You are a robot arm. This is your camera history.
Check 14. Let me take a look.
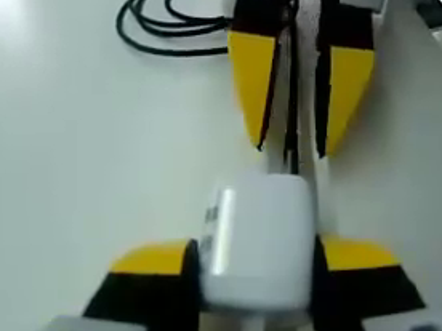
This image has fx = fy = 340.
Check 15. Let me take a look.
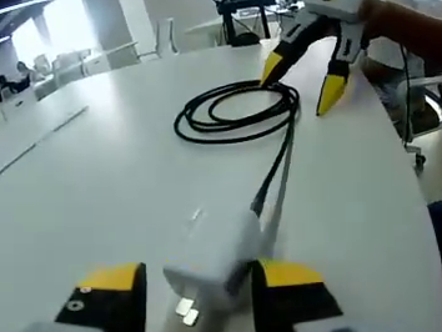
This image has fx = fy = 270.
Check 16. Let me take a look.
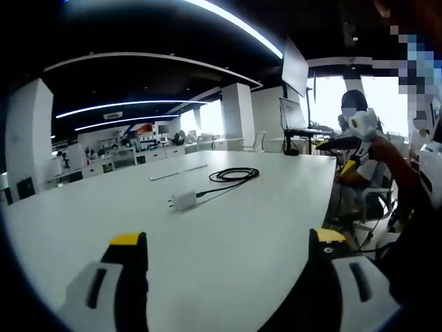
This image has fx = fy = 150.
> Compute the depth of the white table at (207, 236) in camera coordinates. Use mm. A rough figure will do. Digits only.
213
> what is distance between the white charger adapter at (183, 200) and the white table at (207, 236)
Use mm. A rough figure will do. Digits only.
115
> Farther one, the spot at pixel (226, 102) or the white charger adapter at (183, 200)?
spot at pixel (226, 102)
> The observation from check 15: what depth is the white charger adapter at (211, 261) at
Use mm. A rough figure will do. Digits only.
102
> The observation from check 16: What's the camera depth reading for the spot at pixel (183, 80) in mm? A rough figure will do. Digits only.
3764
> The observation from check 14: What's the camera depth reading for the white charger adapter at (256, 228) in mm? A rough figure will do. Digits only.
102
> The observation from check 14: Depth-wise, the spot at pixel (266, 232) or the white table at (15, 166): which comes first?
spot at pixel (266, 232)
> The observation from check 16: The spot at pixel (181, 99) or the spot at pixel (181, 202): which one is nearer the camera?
spot at pixel (181, 202)
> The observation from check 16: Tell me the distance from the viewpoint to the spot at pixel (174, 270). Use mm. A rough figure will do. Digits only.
140
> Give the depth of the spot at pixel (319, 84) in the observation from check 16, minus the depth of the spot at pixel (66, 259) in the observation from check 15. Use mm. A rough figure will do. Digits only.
3121
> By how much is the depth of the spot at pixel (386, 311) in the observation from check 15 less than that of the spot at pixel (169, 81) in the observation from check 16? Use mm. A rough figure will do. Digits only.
3496
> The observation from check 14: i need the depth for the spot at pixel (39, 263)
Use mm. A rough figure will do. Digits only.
142
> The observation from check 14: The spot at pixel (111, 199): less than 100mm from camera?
No.
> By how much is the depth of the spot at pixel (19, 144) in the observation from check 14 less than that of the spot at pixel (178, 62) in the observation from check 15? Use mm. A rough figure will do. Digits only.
553
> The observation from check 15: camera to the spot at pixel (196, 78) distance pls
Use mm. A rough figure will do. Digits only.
525
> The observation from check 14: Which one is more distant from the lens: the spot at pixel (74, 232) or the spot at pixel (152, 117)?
spot at pixel (152, 117)
